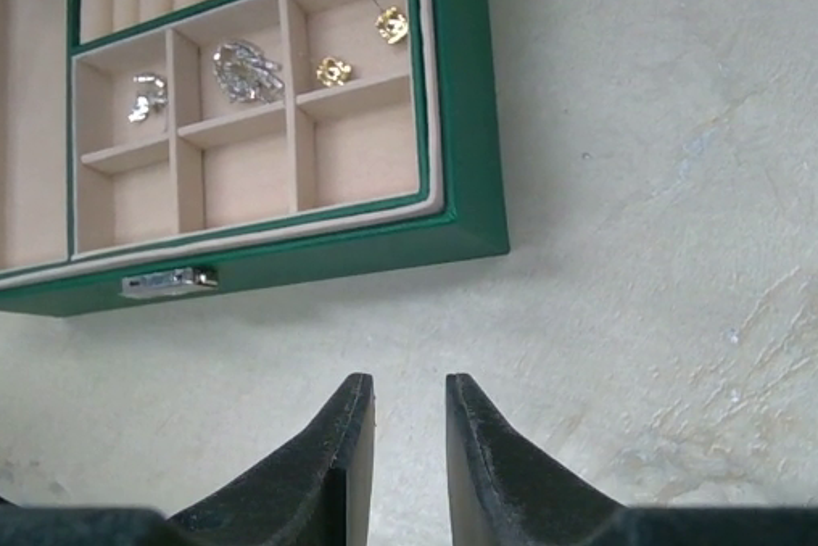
how far to the gold stud near (334, 70) from the fingertips
5.5 in.

L/R offset to the green jewelry box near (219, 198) from the tips?
Left: 2.8 in.

Distance the end effector must still advance to draw level with the green jewelry box?
4.5 in.

